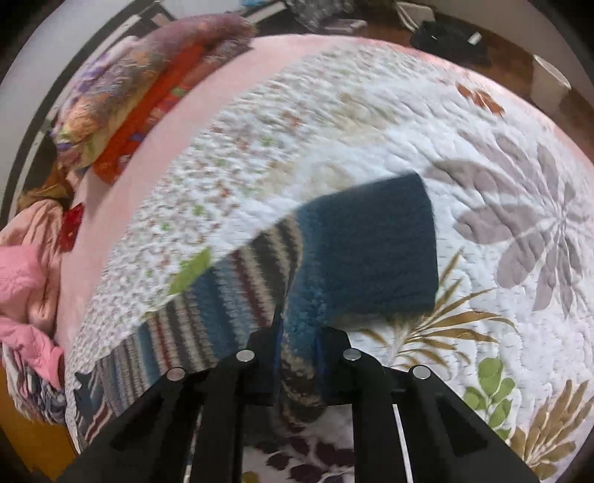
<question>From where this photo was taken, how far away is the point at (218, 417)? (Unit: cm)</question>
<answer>4.6</answer>
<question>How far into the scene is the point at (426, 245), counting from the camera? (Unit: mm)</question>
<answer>127</answer>
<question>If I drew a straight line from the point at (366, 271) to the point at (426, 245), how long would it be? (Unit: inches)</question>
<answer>1.7</answer>
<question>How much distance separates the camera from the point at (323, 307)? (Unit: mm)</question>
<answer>130</answer>
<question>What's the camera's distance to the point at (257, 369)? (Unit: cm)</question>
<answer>7.0</answer>
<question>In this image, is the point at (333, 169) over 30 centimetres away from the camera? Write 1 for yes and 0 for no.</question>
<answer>0</answer>
